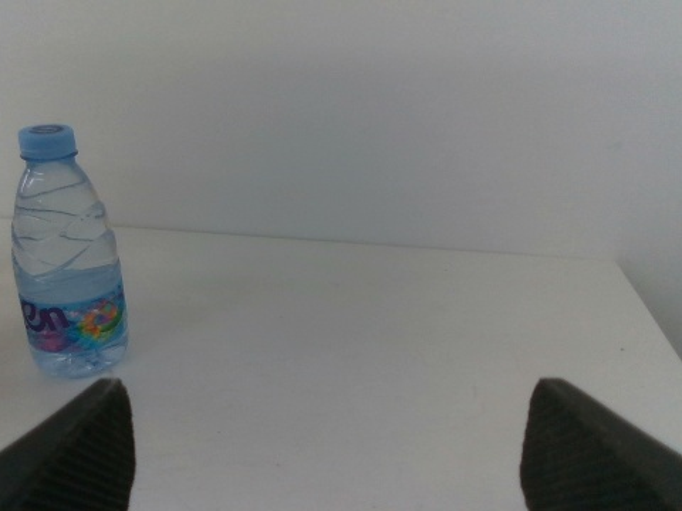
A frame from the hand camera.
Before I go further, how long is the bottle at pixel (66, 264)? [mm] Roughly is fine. 167
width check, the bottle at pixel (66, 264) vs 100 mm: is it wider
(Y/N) N
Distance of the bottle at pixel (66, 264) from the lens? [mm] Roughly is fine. 402
